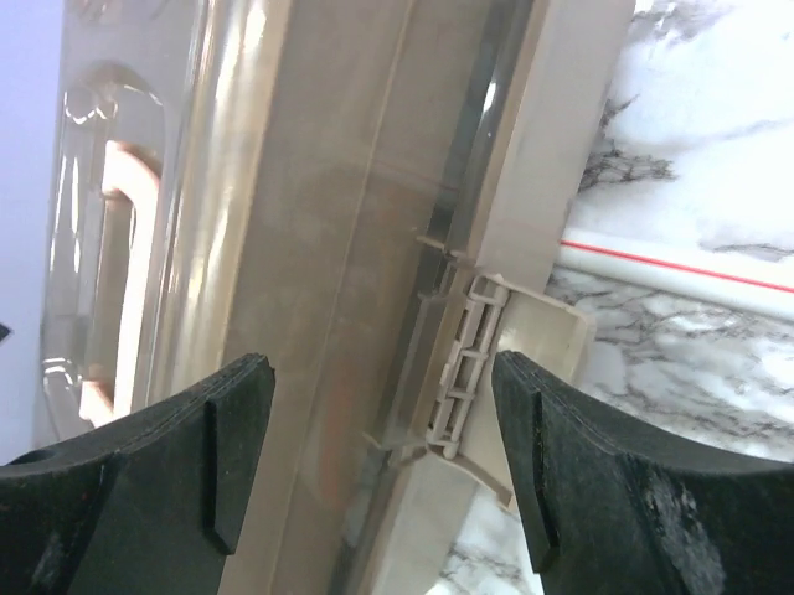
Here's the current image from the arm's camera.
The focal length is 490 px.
From the tips of the fingers, how far forward along the approach axis is the beige latch @ (x=478, y=360)? -> around 3.5 cm
Is the beige latch @ (x=478, y=360) right of the gripper or left of it? -> right
